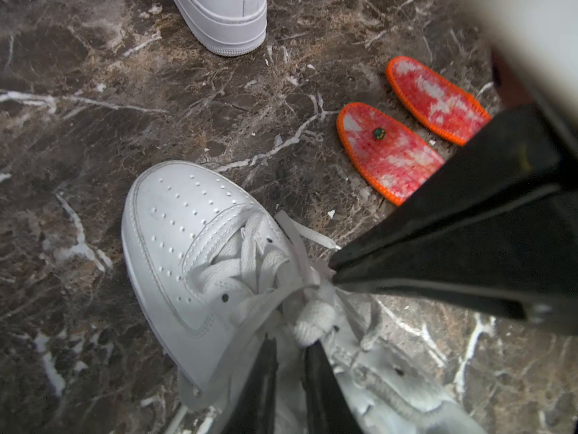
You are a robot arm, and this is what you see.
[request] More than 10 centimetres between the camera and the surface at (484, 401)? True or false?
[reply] true
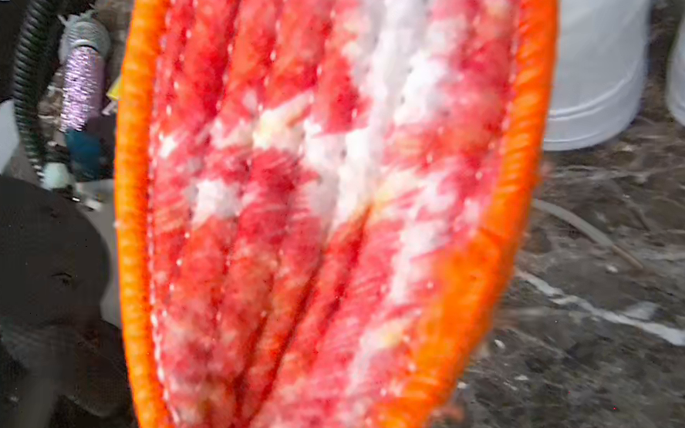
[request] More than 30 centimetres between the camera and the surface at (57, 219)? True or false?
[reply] false
